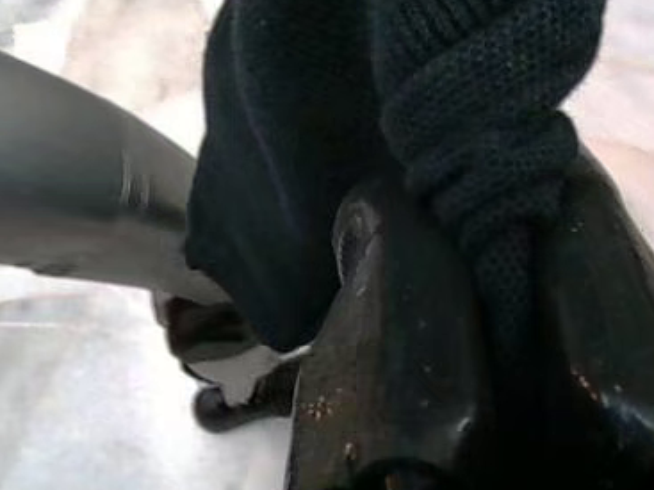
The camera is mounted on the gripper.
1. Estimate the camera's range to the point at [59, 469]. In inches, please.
About 34.6 inches
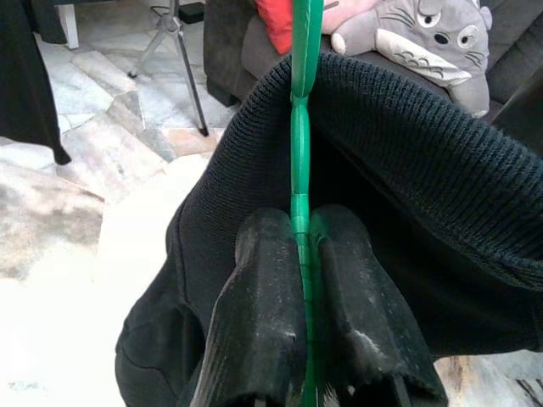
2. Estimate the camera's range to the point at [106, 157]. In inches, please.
About 40.6 inches
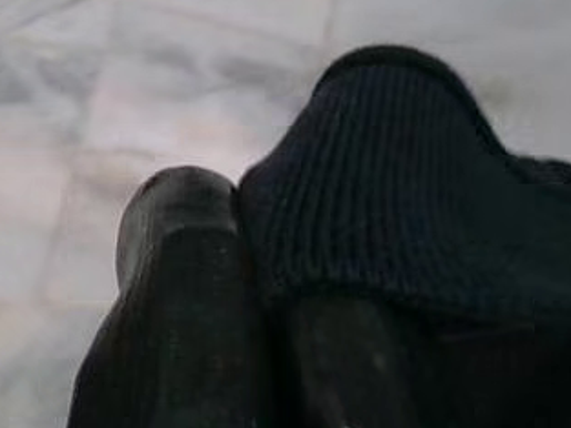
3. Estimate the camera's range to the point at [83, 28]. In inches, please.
About 36.9 inches
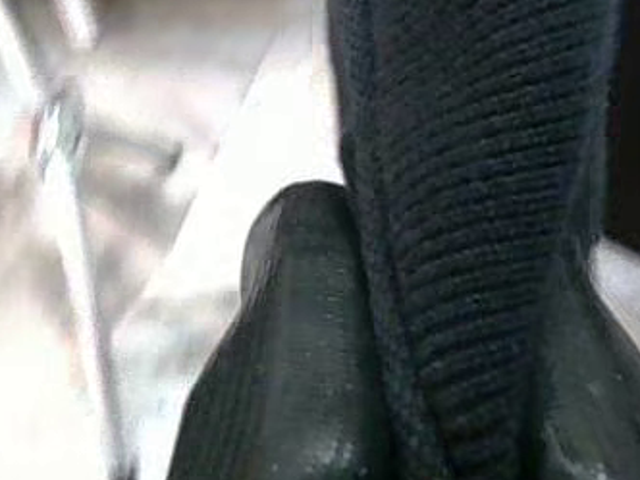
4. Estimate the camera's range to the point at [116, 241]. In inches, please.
About 38.6 inches
